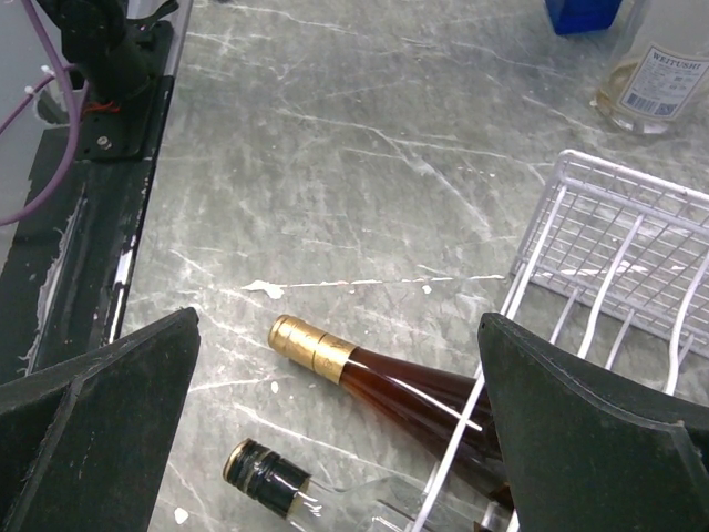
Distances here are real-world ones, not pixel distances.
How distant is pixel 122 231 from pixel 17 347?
12.8 cm

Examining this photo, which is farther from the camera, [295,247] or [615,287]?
[295,247]

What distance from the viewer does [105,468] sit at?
0.317ft

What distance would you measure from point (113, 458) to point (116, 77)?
1.546 ft

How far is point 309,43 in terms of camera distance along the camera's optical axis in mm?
533

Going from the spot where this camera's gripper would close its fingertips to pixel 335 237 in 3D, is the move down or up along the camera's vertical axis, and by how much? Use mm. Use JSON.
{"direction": "up", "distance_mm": 43}

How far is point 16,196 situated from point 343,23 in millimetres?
389

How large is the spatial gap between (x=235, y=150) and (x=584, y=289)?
34.0cm

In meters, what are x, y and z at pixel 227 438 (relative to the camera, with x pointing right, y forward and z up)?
(-0.093, 0.353, -0.127)

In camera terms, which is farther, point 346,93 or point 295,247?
point 346,93

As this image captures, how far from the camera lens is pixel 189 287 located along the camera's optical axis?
0.411m

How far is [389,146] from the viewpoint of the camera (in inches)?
18.09

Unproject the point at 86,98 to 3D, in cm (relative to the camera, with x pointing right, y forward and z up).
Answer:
(-27.8, 49.4, 17.4)

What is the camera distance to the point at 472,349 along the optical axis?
1.206 ft

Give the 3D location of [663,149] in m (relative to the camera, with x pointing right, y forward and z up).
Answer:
(0.281, 0.434, 0.107)

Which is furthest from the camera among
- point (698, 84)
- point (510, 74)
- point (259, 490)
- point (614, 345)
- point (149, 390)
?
point (510, 74)

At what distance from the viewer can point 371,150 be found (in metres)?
0.459

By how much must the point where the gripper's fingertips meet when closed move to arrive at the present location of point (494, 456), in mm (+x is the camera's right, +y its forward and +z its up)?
(88, 132, -93)

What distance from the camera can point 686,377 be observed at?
1.133 ft

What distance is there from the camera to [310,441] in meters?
0.347

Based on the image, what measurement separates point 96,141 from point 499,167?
39.5cm

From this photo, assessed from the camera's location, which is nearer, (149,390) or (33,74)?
(149,390)

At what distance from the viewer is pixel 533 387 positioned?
0.101 metres

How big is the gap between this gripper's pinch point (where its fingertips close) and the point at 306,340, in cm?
19.3

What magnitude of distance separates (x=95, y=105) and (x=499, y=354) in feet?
1.696

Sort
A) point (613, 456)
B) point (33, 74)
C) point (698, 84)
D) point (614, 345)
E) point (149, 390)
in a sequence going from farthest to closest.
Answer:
point (33, 74)
point (698, 84)
point (614, 345)
point (149, 390)
point (613, 456)

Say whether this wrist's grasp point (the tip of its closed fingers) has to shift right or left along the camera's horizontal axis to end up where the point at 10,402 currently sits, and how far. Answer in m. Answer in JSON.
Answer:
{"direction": "left", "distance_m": 0.051}
